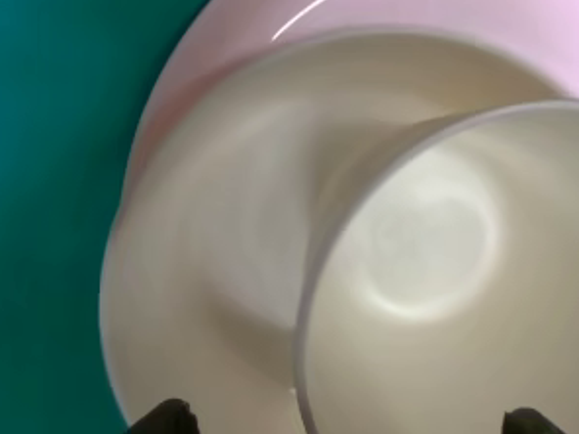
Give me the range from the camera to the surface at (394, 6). Around 16.4cm.
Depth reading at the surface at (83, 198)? Somewhere near 17.6cm.
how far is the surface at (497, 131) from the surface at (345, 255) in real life Straight line: 5.3cm.
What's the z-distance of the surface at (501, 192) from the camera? Close to 17.1cm.
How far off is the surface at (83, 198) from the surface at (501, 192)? 11.4cm or so.
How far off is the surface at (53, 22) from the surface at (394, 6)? Best guess: 8.7cm.
